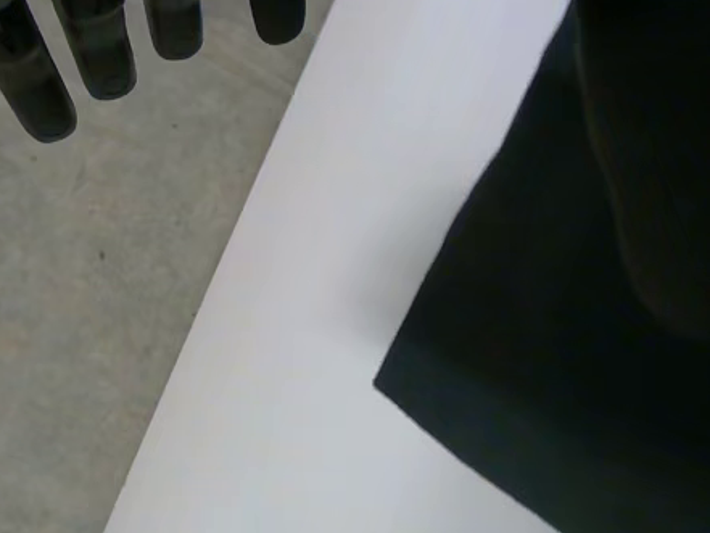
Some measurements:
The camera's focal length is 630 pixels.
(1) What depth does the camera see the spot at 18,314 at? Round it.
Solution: 51 centimetres.
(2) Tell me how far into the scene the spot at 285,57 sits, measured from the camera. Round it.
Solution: 59 centimetres, roughly.
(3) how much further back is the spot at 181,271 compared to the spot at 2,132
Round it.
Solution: 9 centimetres, approximately.
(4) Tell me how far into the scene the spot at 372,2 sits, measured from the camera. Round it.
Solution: 53 centimetres from the camera.
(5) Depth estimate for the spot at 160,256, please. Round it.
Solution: About 56 centimetres.
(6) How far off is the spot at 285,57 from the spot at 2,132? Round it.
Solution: Around 26 centimetres, point to point.
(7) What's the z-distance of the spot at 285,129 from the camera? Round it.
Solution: 58 centimetres or so.
